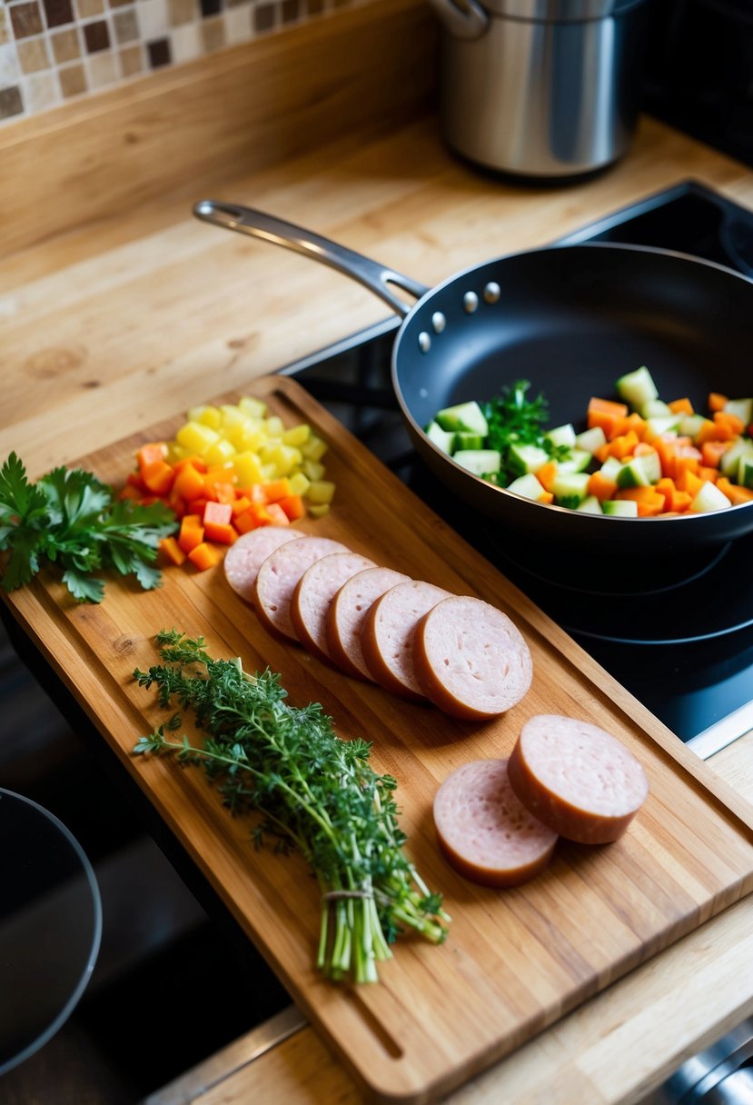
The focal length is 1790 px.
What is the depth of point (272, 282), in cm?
114.3
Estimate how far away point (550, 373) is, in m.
1.09
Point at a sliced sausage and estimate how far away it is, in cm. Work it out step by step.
Position in the image: (577, 778)
Endpoints: (520, 735), (630, 820)
Span in the image = sqrt((630 - 520)**2 + (820 - 735)**2) = 139 px
Real span ~ 6.3 cm
Depth = focal length * real span / span in the image = 1790 * 6.3 / 139 = 81.1 cm
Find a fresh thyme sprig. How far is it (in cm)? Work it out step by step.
Position in the image: (300, 799)
Endpoints: (163, 633), (435, 941)
Span in the image = sqrt((435 - 163)**2 + (941 - 633)**2) = 411 px
Real span ~ 18.4 cm
Depth = focal length * real span / span in the image = 1790 * 18.4 / 411 = 80.1 cm
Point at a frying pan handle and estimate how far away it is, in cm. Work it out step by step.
Position in the image: (312, 249)
Endpoints: (200, 200), (421, 295)
Span in the image = sqrt((421 - 200)**2 + (295 - 200)**2) = 241 px
Real span ~ 13.9 cm
Depth = focal length * real span / span in the image = 1790 * 13.9 / 241 = 103.2 cm
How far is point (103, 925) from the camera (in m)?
0.79
